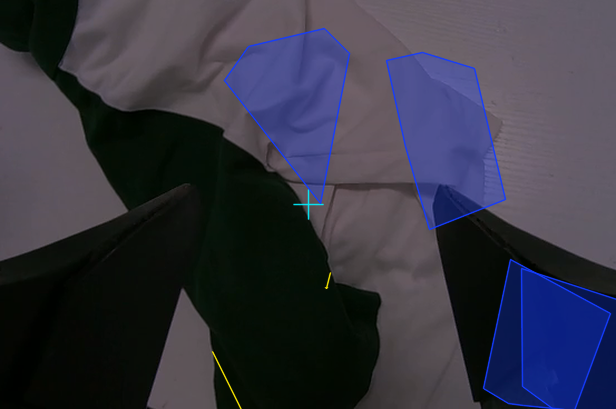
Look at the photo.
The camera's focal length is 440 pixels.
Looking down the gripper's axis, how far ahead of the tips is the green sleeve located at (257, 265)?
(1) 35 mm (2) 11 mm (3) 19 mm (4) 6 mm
1
